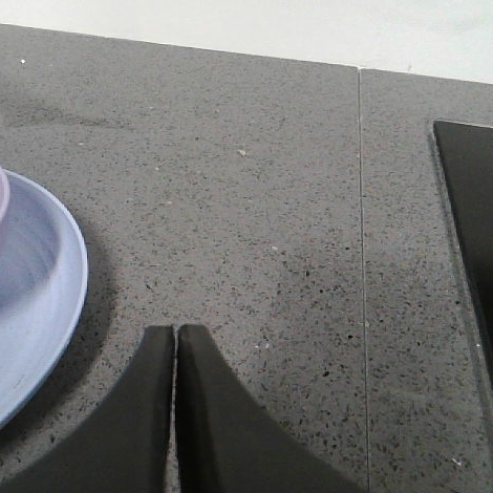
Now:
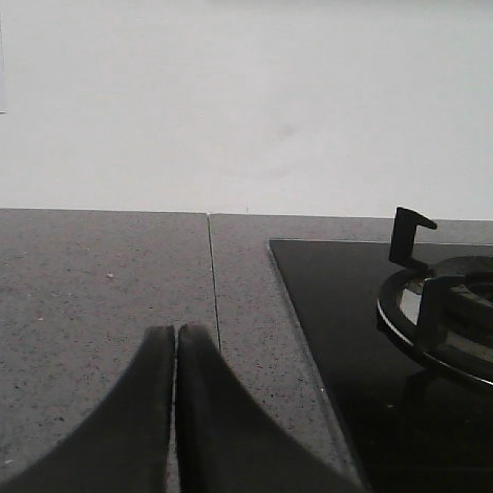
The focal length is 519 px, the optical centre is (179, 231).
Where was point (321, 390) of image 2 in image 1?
[477, 346]
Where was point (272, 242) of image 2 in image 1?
[437, 124]
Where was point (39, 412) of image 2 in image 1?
[170, 322]
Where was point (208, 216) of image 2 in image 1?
[359, 72]
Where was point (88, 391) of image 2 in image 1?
[219, 304]
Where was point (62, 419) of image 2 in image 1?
hidden
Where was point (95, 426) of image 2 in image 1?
on the gripper
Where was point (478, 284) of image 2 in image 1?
out of view
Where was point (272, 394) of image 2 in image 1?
[419, 342]
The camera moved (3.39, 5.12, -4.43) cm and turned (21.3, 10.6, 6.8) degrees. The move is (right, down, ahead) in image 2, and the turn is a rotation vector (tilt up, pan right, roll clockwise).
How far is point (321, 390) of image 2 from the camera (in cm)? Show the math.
Match in image 1: (477, 346)
Lens distortion: small
With the camera's turn undone = (477, 346) rotated by (-21.3, -10.6, -6.8) degrees = (416, 519)
Disparity in y = 519 - 390 = 129 px
Pixels from centre = 519 - 231 = 288 px
Depth = (focal length * move down - pixels from centre * move ahead) / disparity = (519 * 5.12 - 288 * (-4.43)) / 129 = (2657.28 - (-1275.84)) / 129 = 3933.12 / 129 = 30.5 cm
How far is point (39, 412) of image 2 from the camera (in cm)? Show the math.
Match in image 1: (170, 322)
Lens distortion: small
With the camera's turn undone = (170, 322) rotated by (-21.3, -10.6, -6.8) degrees = (88, 557)
Disparity in y = 557 - 412 = 145 px
Pixels from centre = 557 - 231 = 326 px
Depth = (focal length * move down - pixels from centre * move ahead) / disparity = (519 * 5.12 - 326 * (-4.43)) / 145 = (2657.28 - (-1444.18)) / 145 = 4101.46 / 145 = 28.3 cm
